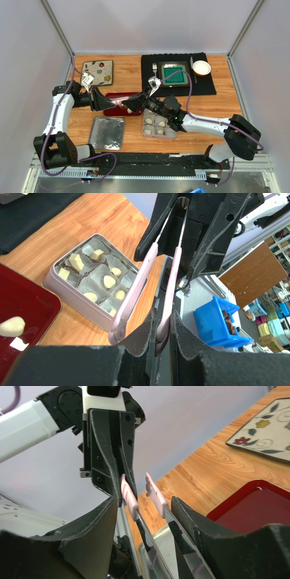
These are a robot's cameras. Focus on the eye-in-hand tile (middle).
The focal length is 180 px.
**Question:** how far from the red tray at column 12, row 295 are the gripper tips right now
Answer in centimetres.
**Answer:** 30

